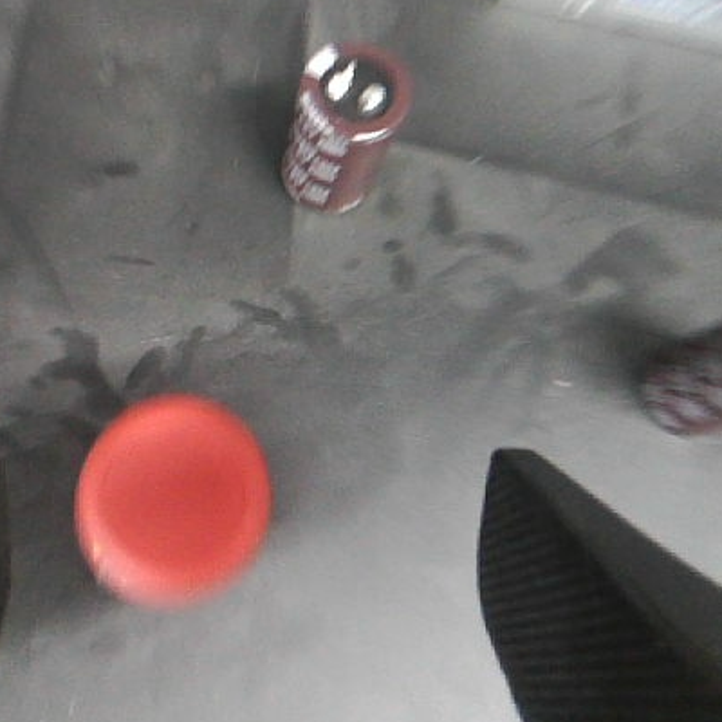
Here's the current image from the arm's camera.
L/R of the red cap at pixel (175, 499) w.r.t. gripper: Left
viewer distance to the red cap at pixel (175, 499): 18 cm
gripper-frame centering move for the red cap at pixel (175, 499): Left by 1 cm, then down by 3 cm
